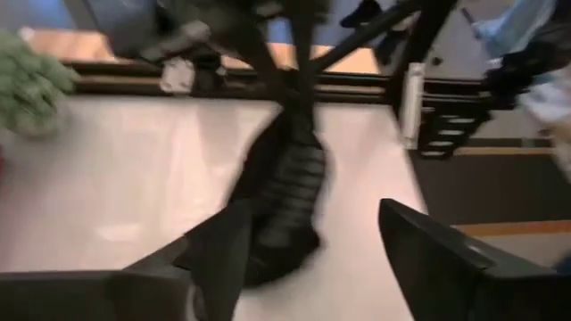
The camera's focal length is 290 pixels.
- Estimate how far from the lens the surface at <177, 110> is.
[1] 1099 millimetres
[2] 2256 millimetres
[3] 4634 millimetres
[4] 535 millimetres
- [4]
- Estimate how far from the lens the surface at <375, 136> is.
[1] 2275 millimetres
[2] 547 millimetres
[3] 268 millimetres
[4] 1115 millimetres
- [2]
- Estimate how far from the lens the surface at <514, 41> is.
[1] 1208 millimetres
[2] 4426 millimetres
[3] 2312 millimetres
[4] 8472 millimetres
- [3]
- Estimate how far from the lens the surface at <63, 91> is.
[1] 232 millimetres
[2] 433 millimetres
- [2]
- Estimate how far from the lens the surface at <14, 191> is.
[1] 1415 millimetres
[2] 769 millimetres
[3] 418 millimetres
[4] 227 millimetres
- [3]
